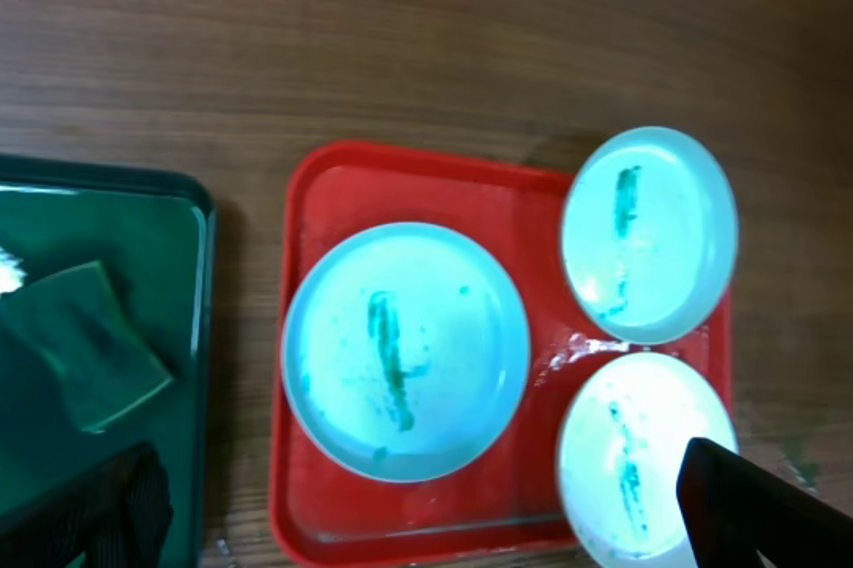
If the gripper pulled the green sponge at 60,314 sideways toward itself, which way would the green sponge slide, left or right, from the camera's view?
right
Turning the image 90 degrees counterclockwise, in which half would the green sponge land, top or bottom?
bottom
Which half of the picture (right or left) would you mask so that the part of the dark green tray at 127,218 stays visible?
right
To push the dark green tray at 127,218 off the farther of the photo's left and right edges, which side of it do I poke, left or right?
left
